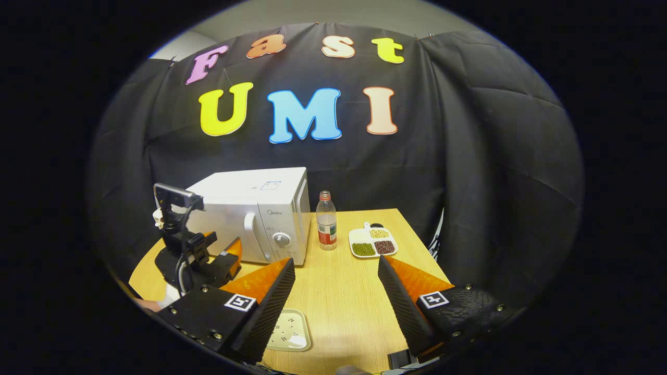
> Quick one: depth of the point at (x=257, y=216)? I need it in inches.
13.7
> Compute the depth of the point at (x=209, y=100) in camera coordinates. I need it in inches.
22.5
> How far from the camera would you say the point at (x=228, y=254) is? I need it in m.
0.273
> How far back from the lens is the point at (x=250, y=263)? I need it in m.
0.422
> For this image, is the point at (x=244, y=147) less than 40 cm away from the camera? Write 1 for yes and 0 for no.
0
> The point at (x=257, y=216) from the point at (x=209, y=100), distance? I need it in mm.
826
